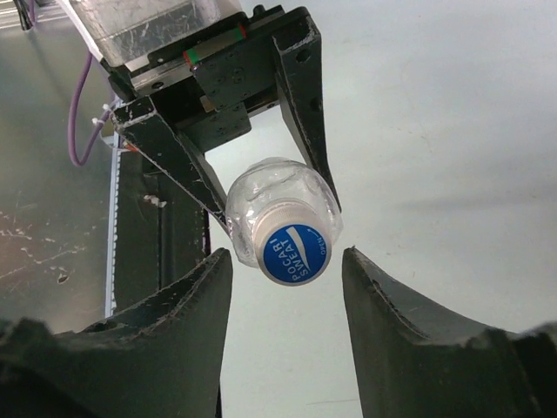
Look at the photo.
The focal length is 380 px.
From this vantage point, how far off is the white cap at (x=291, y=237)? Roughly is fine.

Depth: 141 millimetres.

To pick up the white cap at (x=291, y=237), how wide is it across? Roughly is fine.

Looks like 29 millimetres.

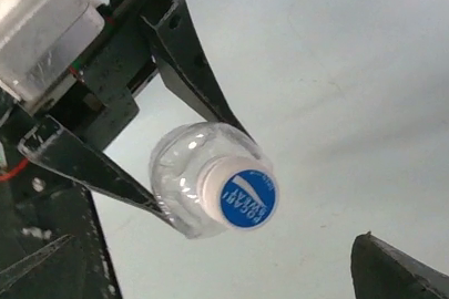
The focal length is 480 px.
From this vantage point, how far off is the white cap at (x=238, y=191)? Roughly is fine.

Depth: 193 millimetres.

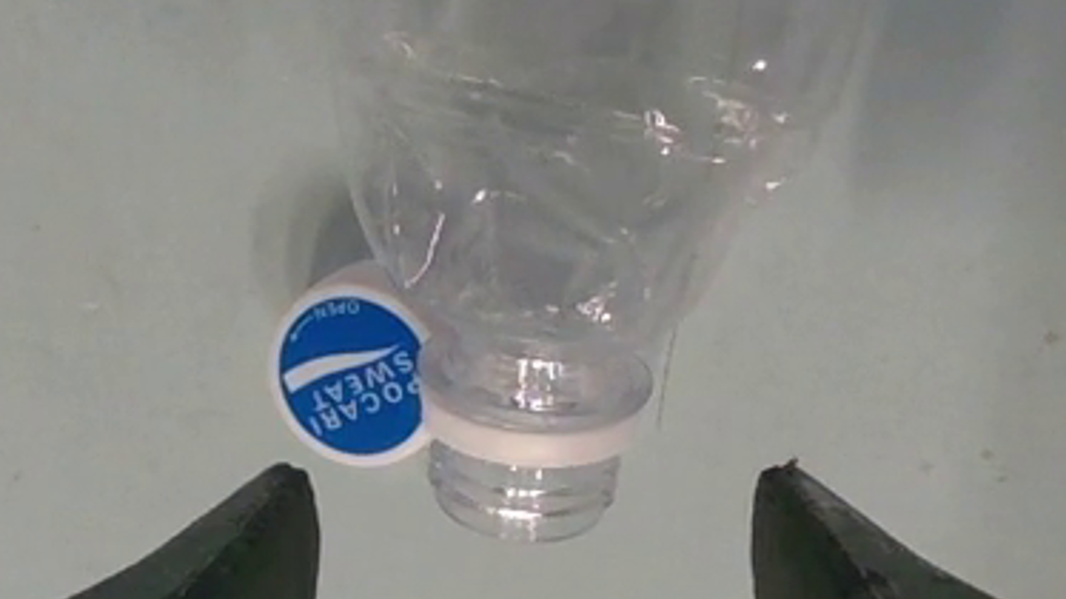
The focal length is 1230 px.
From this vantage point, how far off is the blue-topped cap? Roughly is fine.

Depth: 183 millimetres.

